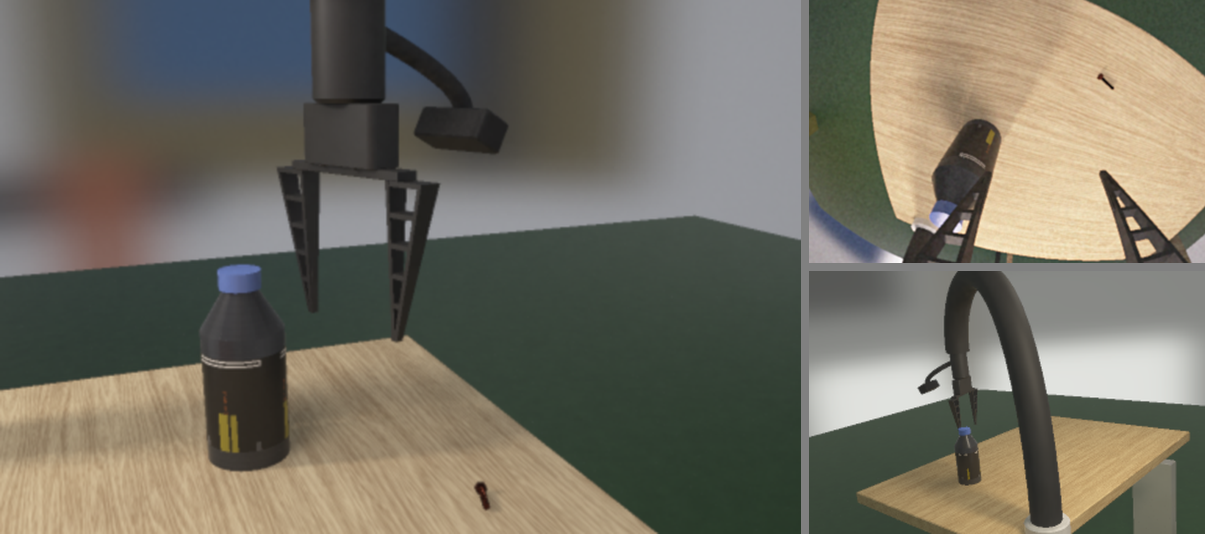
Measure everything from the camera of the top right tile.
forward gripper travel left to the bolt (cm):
11
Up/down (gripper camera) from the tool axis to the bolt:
up
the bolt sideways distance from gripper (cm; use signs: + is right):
+7
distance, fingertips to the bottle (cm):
8
